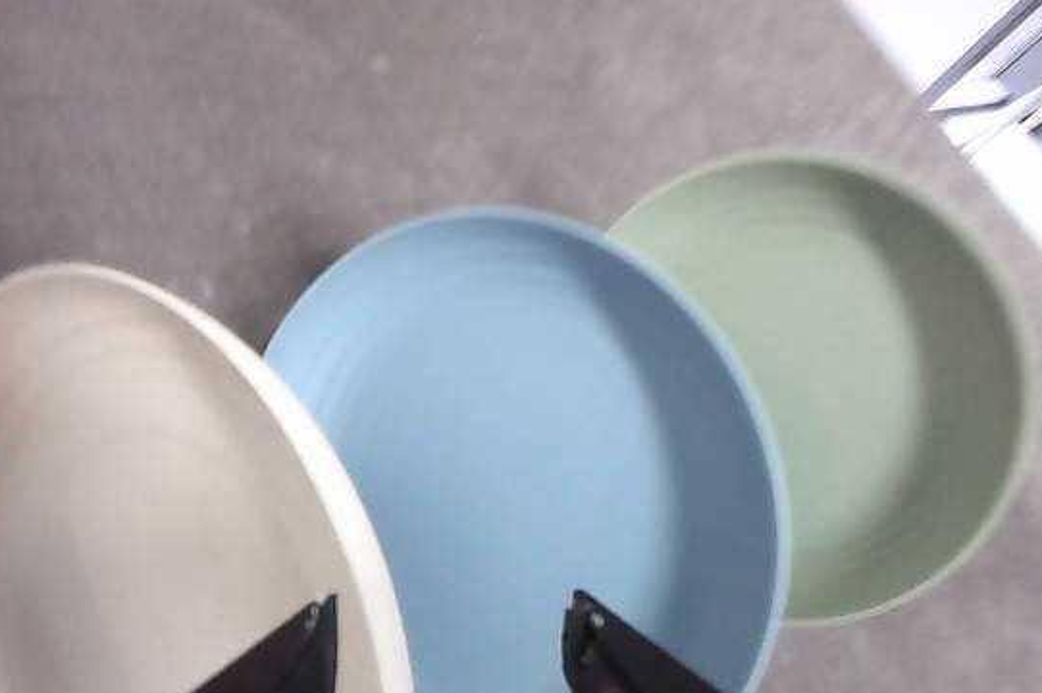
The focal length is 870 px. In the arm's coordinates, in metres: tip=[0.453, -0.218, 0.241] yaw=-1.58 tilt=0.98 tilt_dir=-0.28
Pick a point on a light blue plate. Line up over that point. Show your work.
Light blue plate: pixel (544, 426)
Spot straight below the gripper: (394, 678)
Gap right in the picture ≈ 0.073 m
Gap up in the picture ≈ 0.118 m
Picture right, in the arm's axes = (cos(yaw), sin(yaw)) = (cos(-1.58), sin(-1.58)) = (-0.009, -1.000)
Picture up, in the arm's axes = (-sin(yaw), cos(yaw)) = (1.000, -0.009)
Move = gap right × picture right + gap up × picture up = 0.073 × (-0.009, -1.000) + 0.118 × (1.000, -0.009) = (0.117, -0.074) m
New position = tip + move = (0.453, -0.218) + (0.117, -0.074) = (0.570, -0.292) m
Length of the move = √(0.117² + (-0.074)²) = 0.138 m
Lined up before moving (within 0.02 m)? 0.138 ≥ 0.02, so no
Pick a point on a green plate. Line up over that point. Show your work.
Green plate: pixel (877, 333)
Spot straight below the gripper: (394, 678)
Gap right in the picture ≈ 0.218 m
Gap up in the picture ≈ 0.185 m
Picture right, in the arm's axes = (cos(yaw), sin(yaw)) = (cos(-1.58), sin(-1.58)) = (-0.009, -1.000)
Picture up, in the arm's axes = (-sin(yaw), cos(yaw)) = (1.000, -0.009)
Move = gap right × picture right + gap up × picture up = 0.218 × (-0.009, -1.000) + 0.185 × (1.000, -0.009) = (0.183, -0.220) m
New position = tip + move = (0.453, -0.218) + (0.183, -0.220) = (0.636, -0.438) m
Length of the move = √(0.183² + (-0.220)²) = 0.286 m
Lined up before moving (within 0.02 m)? 0.286 ≥ 0.02, so no
